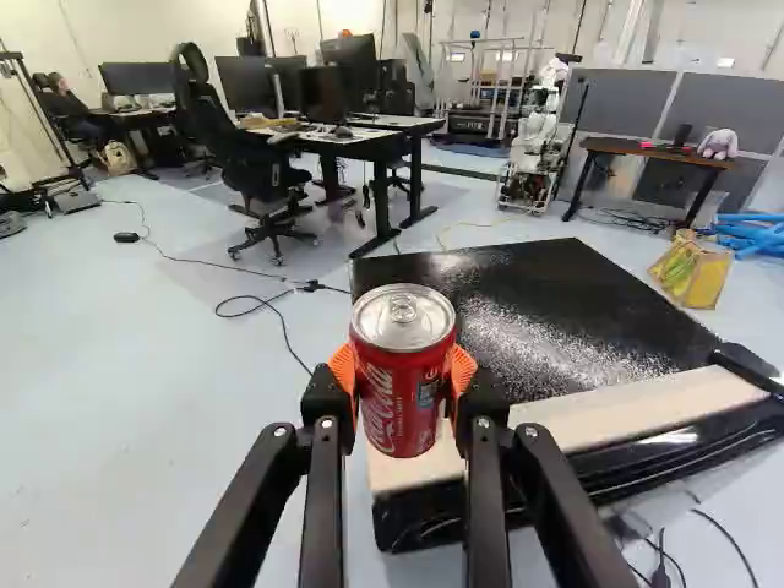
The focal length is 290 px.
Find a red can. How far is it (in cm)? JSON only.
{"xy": [401, 331], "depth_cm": 14.7}
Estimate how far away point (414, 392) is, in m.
0.156
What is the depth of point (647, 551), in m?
0.820
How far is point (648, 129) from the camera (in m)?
2.588
